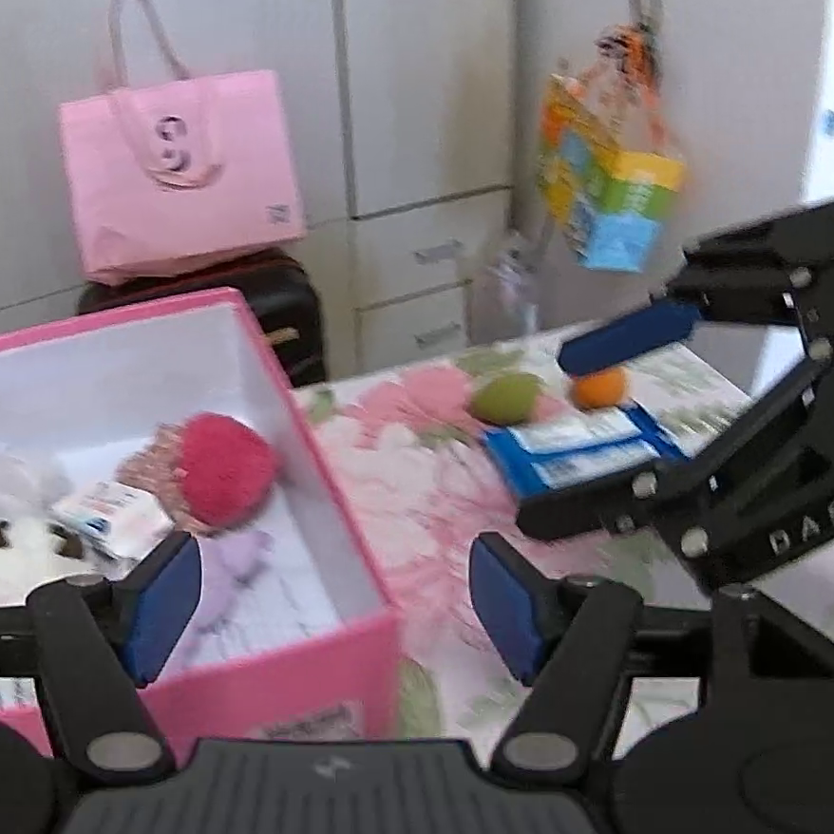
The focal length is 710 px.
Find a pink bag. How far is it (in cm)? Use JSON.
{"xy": [179, 174], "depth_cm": 92.9}
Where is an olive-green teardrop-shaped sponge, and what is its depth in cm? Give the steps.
Position in the image: (506, 401)
Edges: (480, 388), (534, 408)
Size in pixels = √((534 − 480)² + (408 − 388)²) = 58 px
Real size ≈ 4.2 cm
Distance = focal length × real size / size in pixels = 710 × 4.2 / 58 = 51.4 cm
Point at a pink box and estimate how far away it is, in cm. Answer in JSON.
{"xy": [84, 392], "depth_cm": 47.0}
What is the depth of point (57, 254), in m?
1.026
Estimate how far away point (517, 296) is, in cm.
129.4
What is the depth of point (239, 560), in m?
0.378
